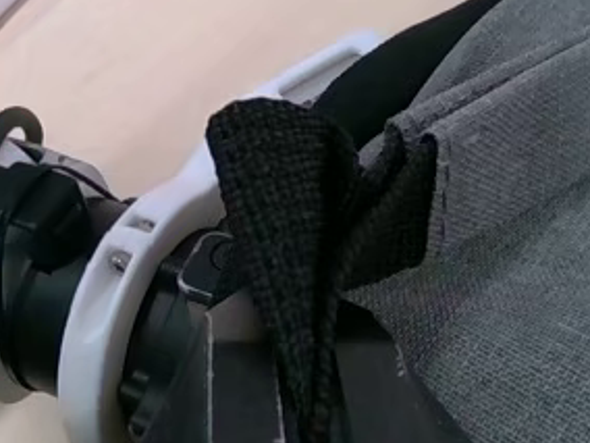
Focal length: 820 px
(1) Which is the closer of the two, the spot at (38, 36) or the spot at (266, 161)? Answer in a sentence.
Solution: Between the spot at (38, 36) and the spot at (266, 161), the one closer to the camera is the spot at (266, 161).
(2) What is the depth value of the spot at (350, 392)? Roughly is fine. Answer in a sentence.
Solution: In camera coordinates, the spot at (350, 392) has a depth of 71 mm.
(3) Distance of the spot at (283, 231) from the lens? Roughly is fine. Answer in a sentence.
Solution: The spot at (283, 231) has a depth from the camera of 82 mm.
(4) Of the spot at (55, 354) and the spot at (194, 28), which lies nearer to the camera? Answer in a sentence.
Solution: Comparing the spot at (55, 354) and the spot at (194, 28), the smaller distance from the camera belongs to the spot at (55, 354).
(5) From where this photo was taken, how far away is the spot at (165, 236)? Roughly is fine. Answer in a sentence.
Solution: The distance between the lens and the spot at (165, 236) is 166 mm.
